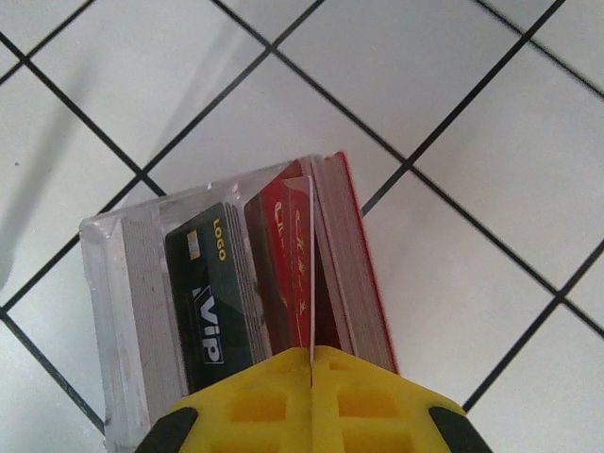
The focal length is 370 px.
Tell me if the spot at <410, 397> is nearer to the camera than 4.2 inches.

yes

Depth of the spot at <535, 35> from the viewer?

8.0 inches

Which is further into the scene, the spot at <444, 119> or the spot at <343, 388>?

the spot at <444, 119>

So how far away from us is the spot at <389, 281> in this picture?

7.4 inches

